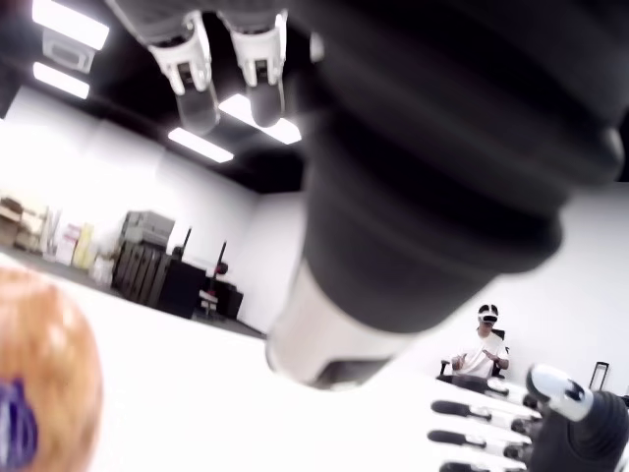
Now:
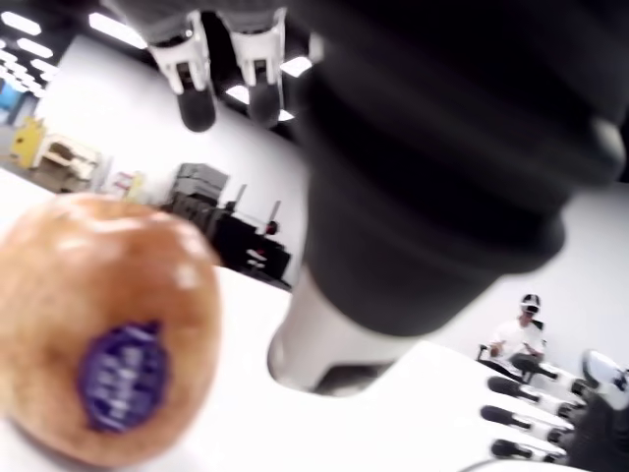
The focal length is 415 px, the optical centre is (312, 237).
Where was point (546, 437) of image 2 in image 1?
[504, 453]
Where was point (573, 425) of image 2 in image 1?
[530, 439]
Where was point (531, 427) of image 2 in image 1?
[485, 445]
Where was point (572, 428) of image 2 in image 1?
[530, 442]
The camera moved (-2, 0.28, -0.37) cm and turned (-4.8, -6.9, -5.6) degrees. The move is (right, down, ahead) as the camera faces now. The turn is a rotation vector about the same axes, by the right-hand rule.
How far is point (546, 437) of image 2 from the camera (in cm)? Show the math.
Match in image 1: (504, 453)
Lens distortion: too large to triangulate
Estimated depth ≈ 22.1 cm
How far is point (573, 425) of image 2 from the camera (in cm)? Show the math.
Match in image 1: (530, 439)
Lens distortion: too large to triangulate
Estimated depth ≈ 20.6 cm
